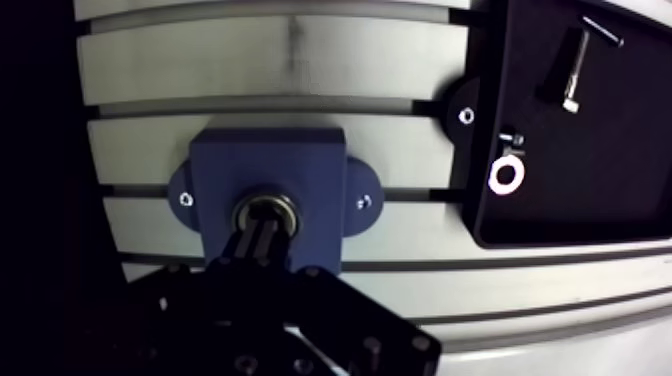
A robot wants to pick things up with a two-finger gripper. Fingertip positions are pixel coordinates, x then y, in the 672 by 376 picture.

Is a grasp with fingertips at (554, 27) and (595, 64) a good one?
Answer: Yes

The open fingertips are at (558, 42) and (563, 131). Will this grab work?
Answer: No

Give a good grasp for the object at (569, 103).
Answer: [[551, 54], [586, 78]]

